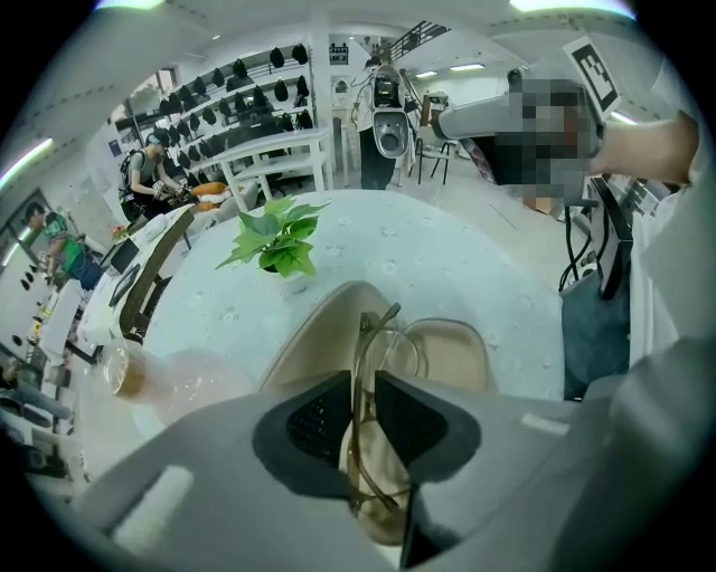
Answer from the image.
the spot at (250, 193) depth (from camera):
58.3 inches
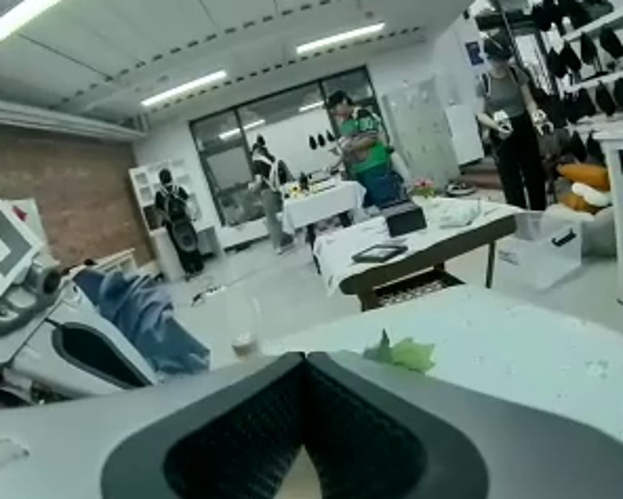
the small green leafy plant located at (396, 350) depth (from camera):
11.2 inches
